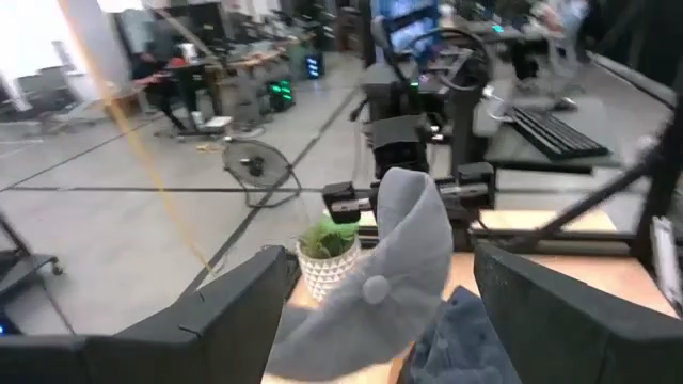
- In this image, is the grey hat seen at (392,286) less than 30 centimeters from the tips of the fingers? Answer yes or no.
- Yes
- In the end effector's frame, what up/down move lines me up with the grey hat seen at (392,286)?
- Down 7.1 centimeters
